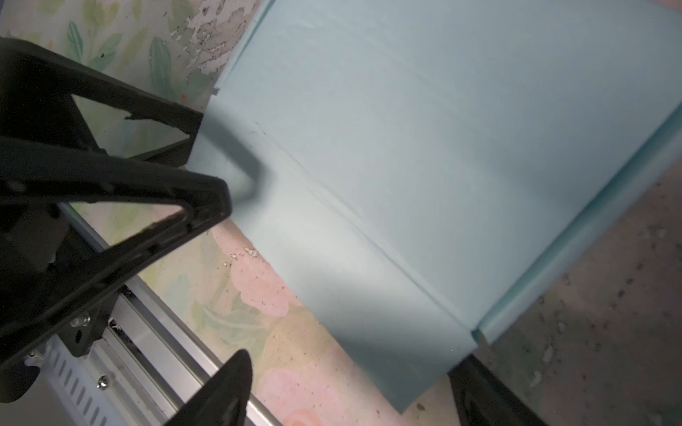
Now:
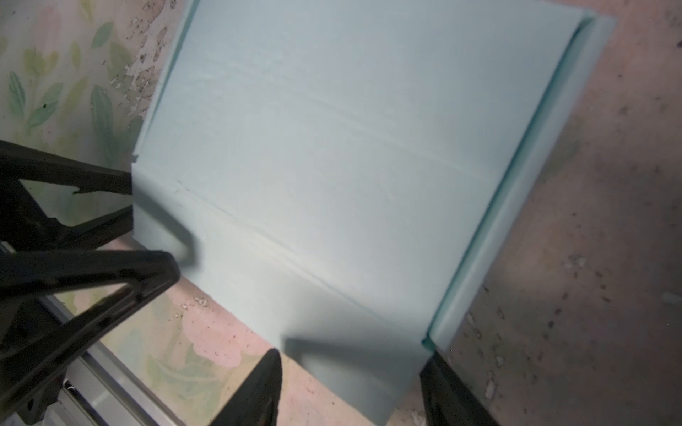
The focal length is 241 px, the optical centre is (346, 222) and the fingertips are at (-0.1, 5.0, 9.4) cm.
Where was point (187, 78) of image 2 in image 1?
[283, 21]
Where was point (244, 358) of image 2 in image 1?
[291, 308]
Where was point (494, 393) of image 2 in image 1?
[553, 357]
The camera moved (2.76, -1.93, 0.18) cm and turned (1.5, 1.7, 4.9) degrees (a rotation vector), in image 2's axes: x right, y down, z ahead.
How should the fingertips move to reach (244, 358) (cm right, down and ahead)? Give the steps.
Match in image 1: (291, 308)
Lens distortion: small
Without the rotation = (291, 308) rotated by (-1.5, -1.7, -4.9) degrees = (291, 321)
Disparity in x = 291 − 244 = 47 px
Pixels from centre = 291 − 346 = -55 px
Depth = (focal length × move right − pixels from centre × move ahead) / disparity = (241 × 2.76 − (-55) × 0.18) / 47 = (665.16 − (-9.9)) / 47 = 675.06 / 47 = 14.4 cm
Right of the camera ≈ -6.2 cm
Down from the camera ≈ 7.6 cm
From the fingertips = (right, down, depth) − fingertips = (-6.2, 7.6, 14.4) − (-0.1, 5.0, 9.4) = (-6.1, 2.6, 5.0) cm
Would closing now pinch that exact spot? no
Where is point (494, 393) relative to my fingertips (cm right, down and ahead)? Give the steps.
Match in image 1: (553, 357)
Lens distortion: small
Without the rotation = (553, 357) rotated by (-1.5, -1.7, -4.9) degrees = (554, 344)
Disparity in x = 554 − 494 = 60 px
Pixels from centre = 554 − 346 = 208 px
Depth = (focal length × move right − pixels from centre × move ahead) / disparity = (241 × 2.76 − 208 × 0.18) / 60 = (665.16 − 37.44) / 60 = 627.72 / 60 = 10.5 cm
Right of the camera ≈ 6.5 cm
Down from the camera ≈ 7.0 cm
From the fingertips = (right, down, depth) − fingertips = (6.5, 7.0, 10.5) − (-0.1, 5.0, 9.4) = (6.6, 2.0, 1.1) cm
Would closing now pinch that exact spot? no
